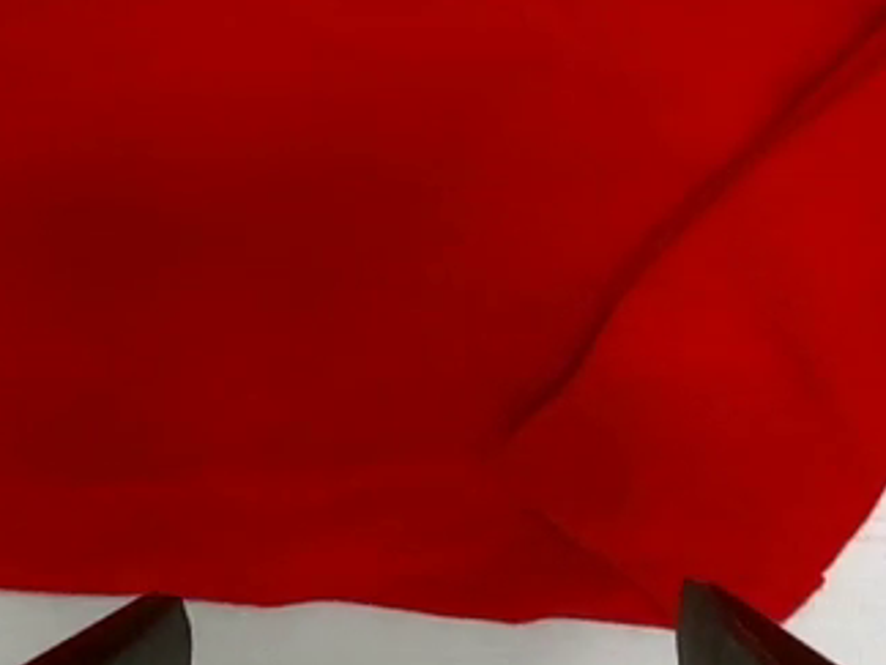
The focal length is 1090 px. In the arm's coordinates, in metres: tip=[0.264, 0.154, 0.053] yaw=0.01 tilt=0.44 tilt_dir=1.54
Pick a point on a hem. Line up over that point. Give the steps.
Hem: pixel (411, 587)
Spot straight below the gripper: (434, 513)
Offset right in the picture ≈ -0.005 m
Offset up in the picture ≈ -0.014 m
Picture right, in the arm's axes = (cos(yaw), sin(yaw)) = (cos(0.01), sin(0.01)) = (1.000, 0.010)
Picture up, in the arm's axes = (-sin(yaw), cos(yaw)) = (-0.010, 1.000)
Move = offset right × picture right + offset up × picture up = -0.005 × (1.000, 0.010) + (-0.014) × (-0.010, 1.000) = (-0.005, -0.014) m
Target = tip + move = (0.264, 0.154) + (-0.005, -0.014) = (0.259, 0.140) m
Distance to move = √((-0.005)² + (-0.014)²) = 0.015 m
Lined up before the move (within 0.02 m)? 0.015 < 0.02, so yes
